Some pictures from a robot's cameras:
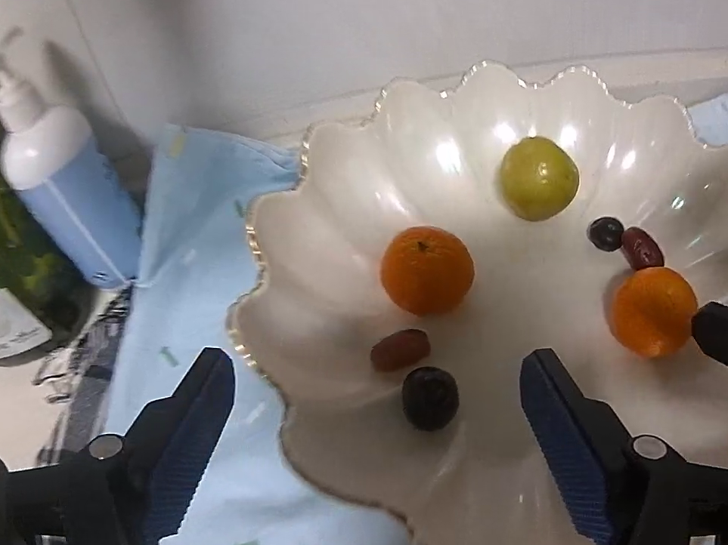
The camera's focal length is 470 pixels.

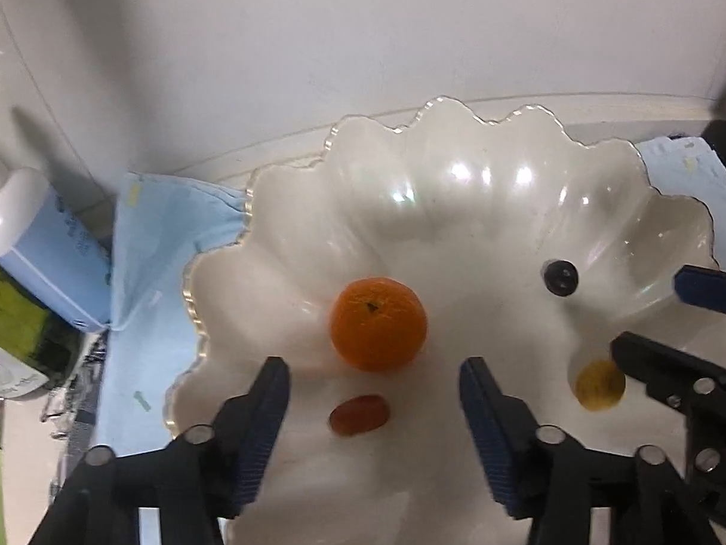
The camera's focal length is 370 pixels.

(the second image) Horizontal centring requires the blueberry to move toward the left.
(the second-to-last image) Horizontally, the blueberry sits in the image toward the right.
